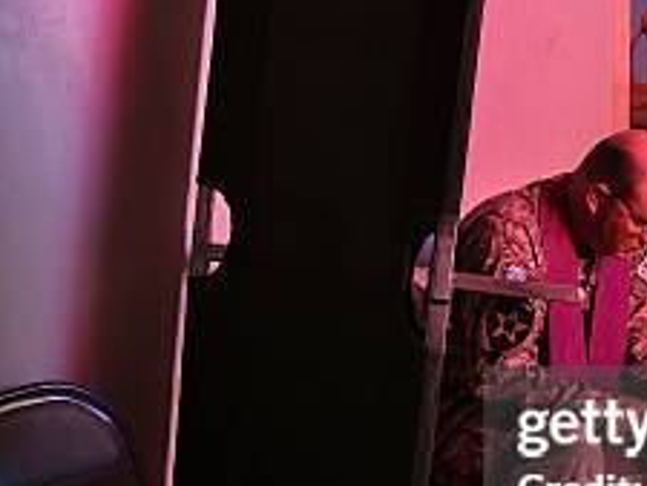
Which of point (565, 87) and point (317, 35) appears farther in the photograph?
point (565, 87)

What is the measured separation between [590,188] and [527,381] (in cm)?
43

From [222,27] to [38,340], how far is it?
73 centimetres

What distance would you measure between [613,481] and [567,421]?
0.60ft

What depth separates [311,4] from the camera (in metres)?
2.17

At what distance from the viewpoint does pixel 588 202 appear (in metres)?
2.46

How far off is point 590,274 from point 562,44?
997mm

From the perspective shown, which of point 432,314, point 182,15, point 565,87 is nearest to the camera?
point 432,314

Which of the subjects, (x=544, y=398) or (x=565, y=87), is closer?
(x=544, y=398)

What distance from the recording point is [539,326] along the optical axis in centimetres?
243

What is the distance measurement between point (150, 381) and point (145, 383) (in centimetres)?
1

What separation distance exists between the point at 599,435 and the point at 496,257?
1.63 feet

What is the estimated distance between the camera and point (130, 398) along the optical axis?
2.47 meters

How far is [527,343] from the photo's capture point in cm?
241

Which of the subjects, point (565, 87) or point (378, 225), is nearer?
point (378, 225)

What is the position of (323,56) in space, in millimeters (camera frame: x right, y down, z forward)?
(0, -349, 2143)

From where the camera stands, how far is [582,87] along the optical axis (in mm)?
3426

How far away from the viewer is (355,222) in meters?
2.07

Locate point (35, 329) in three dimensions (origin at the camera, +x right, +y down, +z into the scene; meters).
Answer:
(-0.57, 0.17, 2.28)

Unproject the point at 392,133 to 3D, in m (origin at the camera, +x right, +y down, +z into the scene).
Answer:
(0.12, -0.19, 2.02)

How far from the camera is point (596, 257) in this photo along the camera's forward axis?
256 cm

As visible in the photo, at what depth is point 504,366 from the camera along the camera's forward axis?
242 centimetres

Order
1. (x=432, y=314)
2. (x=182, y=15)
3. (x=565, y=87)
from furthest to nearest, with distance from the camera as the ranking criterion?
(x=565, y=87) → (x=182, y=15) → (x=432, y=314)
